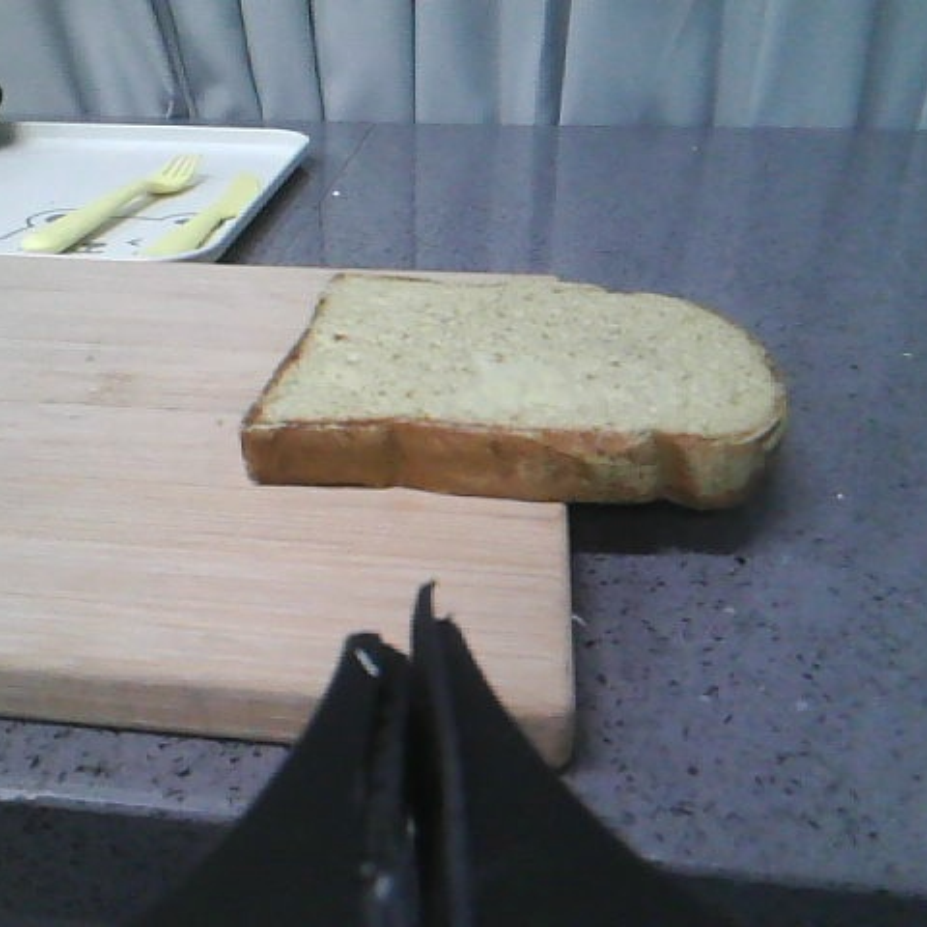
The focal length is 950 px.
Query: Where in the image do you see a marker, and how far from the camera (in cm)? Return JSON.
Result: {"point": null, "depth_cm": null}
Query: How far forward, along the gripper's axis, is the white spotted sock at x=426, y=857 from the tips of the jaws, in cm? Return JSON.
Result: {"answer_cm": null}
